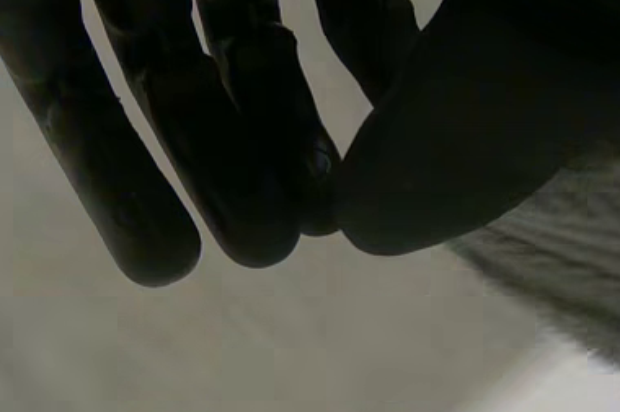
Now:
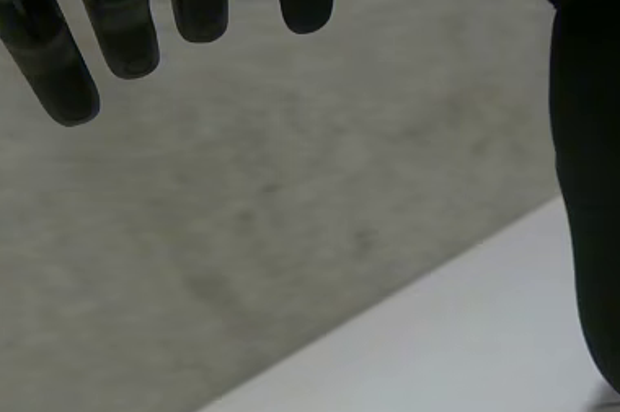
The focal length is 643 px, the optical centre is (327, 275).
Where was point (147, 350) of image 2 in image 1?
[438, 343]
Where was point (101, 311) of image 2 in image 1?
[396, 313]
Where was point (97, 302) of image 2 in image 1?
[391, 305]
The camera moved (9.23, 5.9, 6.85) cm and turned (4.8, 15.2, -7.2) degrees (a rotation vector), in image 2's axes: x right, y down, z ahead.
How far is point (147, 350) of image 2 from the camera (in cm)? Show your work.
Match in image 1: (438, 343)
Lens distortion: small
With the camera's turn undone = (438, 343) rotated by (-4.8, -15.2, 7.2) degrees = (254, 400)
Shift in x = 254 - 147 = 107 px
Pixels from centre = 254 - 327 = -73 px
Depth = (focal length * move right - pixels from centre * move ahead) / shift = (643 * 9.23 - (-73) * 6.85) / 107 = (5934.89 - (-500.05)) / 107 = 6434.94 / 107 = 60.1 cm
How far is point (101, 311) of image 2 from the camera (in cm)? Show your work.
Match in image 1: (396, 313)
Lens distortion: small
With the camera's turn undone = (396, 313) rotated by (-4.8, -15.2, 7.2) degrees = (216, 366)
Shift in x = 216 - 101 = 115 px
Pixels from centre = 216 - 327 = -111 px
Depth = (focal length * move right - pixels from centre * move ahead) / shift = (643 * 9.23 - (-111) * 6.85) / 115 = (5934.89 - (-760.35)) / 115 = 6695.24 / 115 = 58.2 cm
